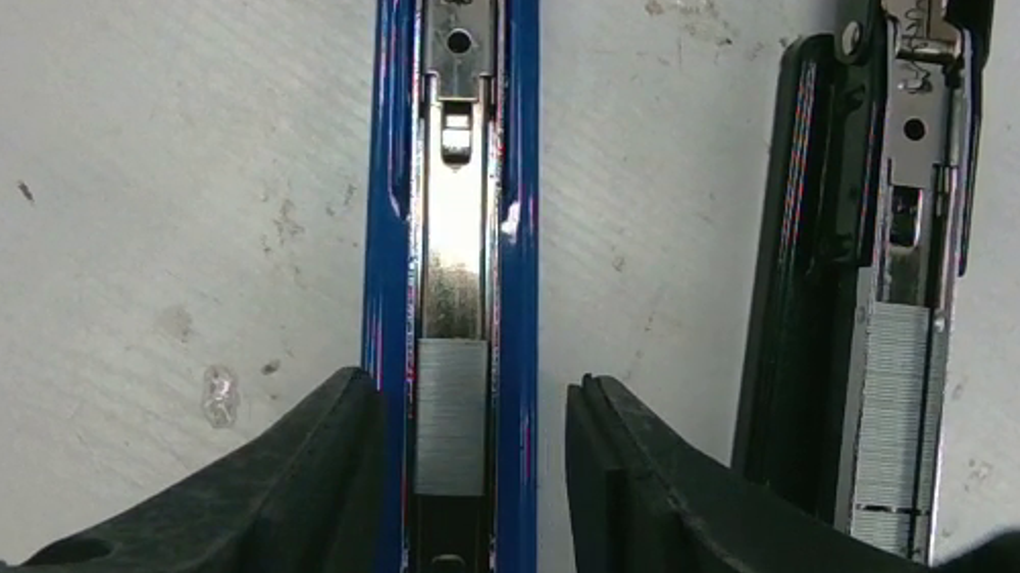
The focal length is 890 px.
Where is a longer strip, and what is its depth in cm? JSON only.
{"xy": [898, 392], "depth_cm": 15.6}
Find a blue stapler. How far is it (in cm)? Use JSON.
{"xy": [460, 200], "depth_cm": 15.2}
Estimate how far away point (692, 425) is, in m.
0.182
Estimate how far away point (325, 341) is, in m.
0.178
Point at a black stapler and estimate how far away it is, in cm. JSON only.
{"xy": [898, 182], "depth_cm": 15.7}
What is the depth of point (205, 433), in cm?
17.7
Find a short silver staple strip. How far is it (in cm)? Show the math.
Pixel: (455, 406)
Edges: (449, 494), (452, 339)
Size in pixels = √((452 - 449)² + (494 - 339)²) = 155 px
Real size ≈ 2.6 cm
Distance = focal length · real size / size in pixels = 890 · 2.6 / 155 = 14.9 cm
